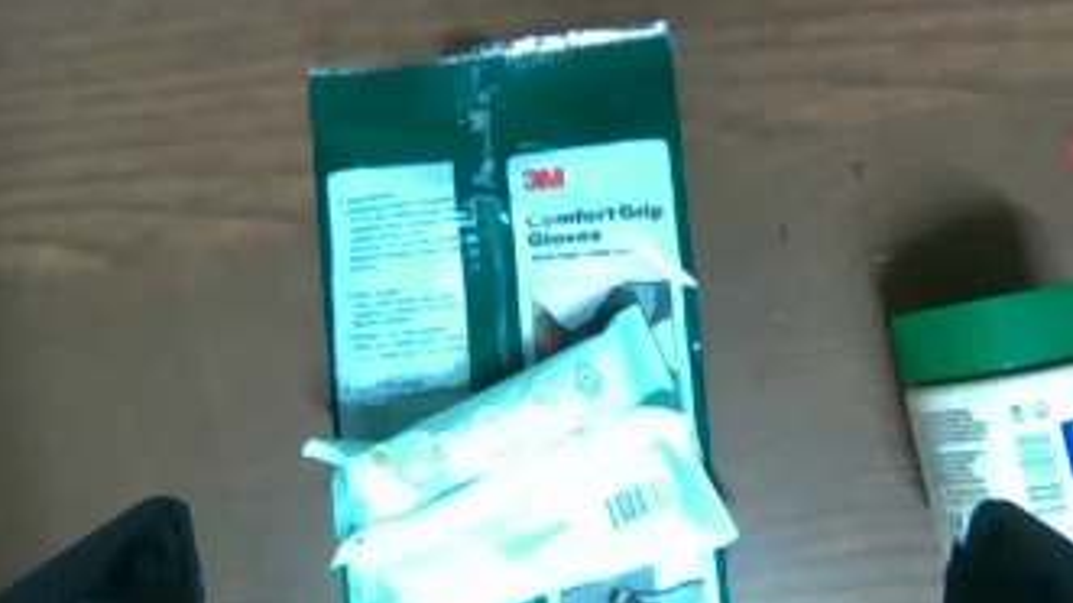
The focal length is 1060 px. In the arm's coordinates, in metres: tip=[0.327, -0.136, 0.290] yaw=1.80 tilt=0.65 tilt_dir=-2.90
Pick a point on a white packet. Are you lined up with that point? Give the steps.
White packet: pixel (598, 507)
Going straight down, the gripper lands at: (569, 440)
Error right in the picture ≈ 0.010 m
Error up in the picture ≈ -0.022 m
Picture right, in the arm's axes = (cos(yaw), sin(yaw)) = (cos(1.80), sin(1.80)) = (-0.227, 0.974)
Picture up, in the arm's axes = (-sin(yaw), cos(yaw)) = (-0.974, -0.227)
Move = error right × picture right + error up × picture up = 0.010 × (-0.227, 0.974) + (-0.022) × (-0.974, -0.227) = (0.019, 0.015) m
Goal = tip + move = (0.327, -0.136) + (0.019, 0.015) = (0.346, -0.121) m
Length of the move = √(0.019² + 0.015²) = 0.024 m
Lined up (within 0.02 m)? 0.024 ≥ 0.02, so no
